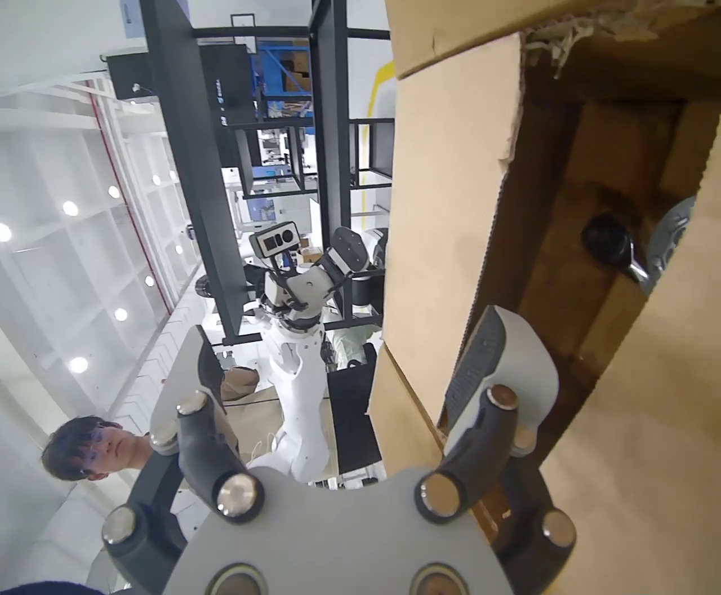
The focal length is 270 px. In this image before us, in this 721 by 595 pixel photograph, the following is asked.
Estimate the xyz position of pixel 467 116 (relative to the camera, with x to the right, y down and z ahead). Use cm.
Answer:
(5.2, -8.3, 11.4)

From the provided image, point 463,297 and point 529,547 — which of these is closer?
point 529,547

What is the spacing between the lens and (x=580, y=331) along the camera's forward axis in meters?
0.229

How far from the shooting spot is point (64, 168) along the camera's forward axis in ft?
11.026

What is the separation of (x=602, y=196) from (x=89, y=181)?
5759mm

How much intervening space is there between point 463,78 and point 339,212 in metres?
0.563

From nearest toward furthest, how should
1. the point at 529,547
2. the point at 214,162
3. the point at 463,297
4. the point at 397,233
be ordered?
the point at 529,547
the point at 463,297
the point at 397,233
the point at 214,162

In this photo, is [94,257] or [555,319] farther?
[94,257]

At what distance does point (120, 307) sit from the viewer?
4.388 m

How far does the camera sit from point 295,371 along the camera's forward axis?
19.20 inches

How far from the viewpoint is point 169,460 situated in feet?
0.244

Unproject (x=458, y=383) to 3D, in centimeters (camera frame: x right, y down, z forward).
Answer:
(3.5, 2.7, 8.9)

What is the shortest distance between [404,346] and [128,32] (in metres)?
3.965

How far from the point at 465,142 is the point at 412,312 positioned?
126 millimetres

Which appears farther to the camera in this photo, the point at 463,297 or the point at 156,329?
the point at 156,329

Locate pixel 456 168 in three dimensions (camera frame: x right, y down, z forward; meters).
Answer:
(0.052, -0.066, 0.130)

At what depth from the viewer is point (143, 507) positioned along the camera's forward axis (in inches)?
2.49

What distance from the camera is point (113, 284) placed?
424.6 cm

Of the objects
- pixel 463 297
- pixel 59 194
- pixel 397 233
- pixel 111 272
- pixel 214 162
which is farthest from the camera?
pixel 111 272

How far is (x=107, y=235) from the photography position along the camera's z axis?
4.152 m

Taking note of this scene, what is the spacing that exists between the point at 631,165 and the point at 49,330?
504.6cm

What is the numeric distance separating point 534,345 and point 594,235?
0.179 m

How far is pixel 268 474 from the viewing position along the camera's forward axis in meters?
0.063
